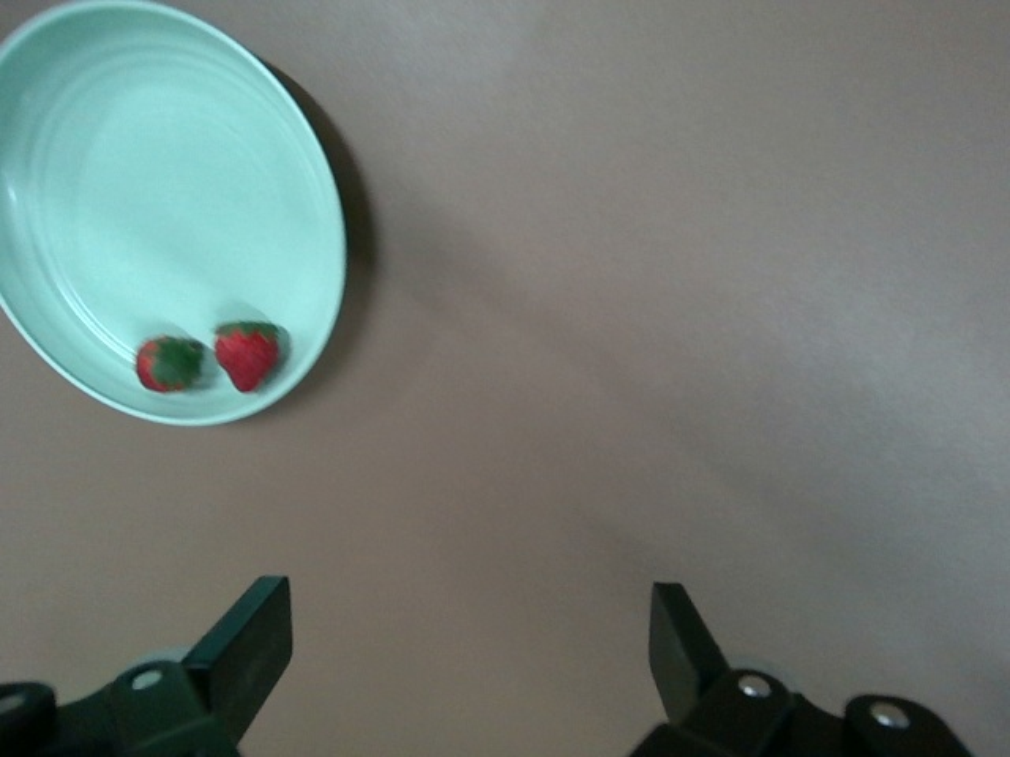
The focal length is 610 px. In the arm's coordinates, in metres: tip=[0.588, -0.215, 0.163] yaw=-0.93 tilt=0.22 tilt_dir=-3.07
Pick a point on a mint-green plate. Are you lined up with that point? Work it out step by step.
Mint-green plate: at (169, 204)
Where the gripper would land: (527, 417)
Error right in the image: about -0.184 m
Error up in the image: about 0.112 m
Image right, in the arm's axes = (cos(yaw), sin(yaw)) = (cos(-0.93), sin(-0.93)) = (0.598, -0.802)
Image up, in the arm's axes = (-sin(yaw), cos(yaw)) = (0.802, 0.598)
Move = error right * image right + error up * image up = -0.184 * (0.598, -0.802) + 0.112 * (0.802, 0.598) = (-0.020, 0.215) m
Target = tip + move = (0.588, -0.215) + (-0.020, 0.215) = (0.568, 0.000) m
Distance to move = sqrt((-0.020)^2 + 0.215^2) = 0.216 m
Lined up (within 0.02 m)? 0.216 >= 0.02, so no
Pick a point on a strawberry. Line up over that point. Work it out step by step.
Strawberry: at (246, 346)
Where the gripper would land: (527, 417)
Error right in the image: about -0.138 m
Error up in the image: about 0.042 m
Image right, in the arm's axes = (cos(yaw), sin(yaw)) = (cos(-0.93), sin(-0.93)) = (0.598, -0.802)
Image up, in the arm's axes = (-sin(yaw), cos(yaw)) = (0.802, 0.598)
Move = error right * image right + error up * image up = -0.138 * (0.598, -0.802) + 0.042 * (0.802, 0.598) = (-0.049, 0.136) m
Target = tip + move = (0.588, -0.215) + (-0.049, 0.136) = (0.539, -0.079) m
Distance to move = sqrt((-0.049)^2 + 0.136^2) = 0.145 m
Lined up already (within 0.02 m)? 0.145 >= 0.02, so no
